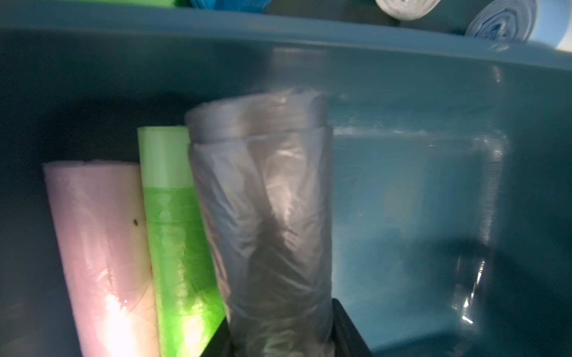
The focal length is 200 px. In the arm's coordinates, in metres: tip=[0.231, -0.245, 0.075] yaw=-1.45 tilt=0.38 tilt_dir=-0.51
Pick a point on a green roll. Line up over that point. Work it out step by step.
Green roll: at (187, 296)
Where the gripper would land: (265, 248)
Offset right in the picture: about -0.047 m
Offset up in the picture: about -0.004 m
Picture right, in the arm's axes = (cos(yaw), sin(yaw)) = (cos(-1.45), sin(-1.45)) = (0.121, -0.993)
Picture up, in the arm's axes = (-sin(yaw), cos(yaw)) = (0.993, 0.121)
Move = offset right * picture right + offset up * picture up = -0.047 * (0.121, -0.993) + (-0.004) * (0.993, 0.121) = (-0.010, 0.046) m
New position = tip + move = (0.231, -0.245) + (-0.010, 0.046) = (0.221, -0.199) m
Length of the move = sqrt((-0.010)^2 + 0.046^2) = 0.047 m
Lined up before moving (within 0.02 m)? 0.047 >= 0.02, so no
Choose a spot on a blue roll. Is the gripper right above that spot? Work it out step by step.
Blue roll: at (503, 21)
Where the gripper would land: (265, 248)
Offset right in the picture: about 0.154 m
Offset up in the picture: about 0.145 m
Picture right, in the arm's axes = (cos(yaw), sin(yaw)) = (cos(-1.45), sin(-1.45)) = (0.121, -0.993)
Picture up, in the arm's axes = (-sin(yaw), cos(yaw)) = (0.993, 0.121)
Move = offset right * picture right + offset up * picture up = 0.154 * (0.121, -0.993) + 0.145 * (0.993, 0.121) = (0.163, -0.135) m
New position = tip + move = (0.231, -0.245) + (0.163, -0.135) = (0.394, -0.380) m
Length of the move = sqrt(0.163^2 + (-0.135)^2) = 0.212 m
Lined up (within 0.02 m)? 0.212 >= 0.02, so no
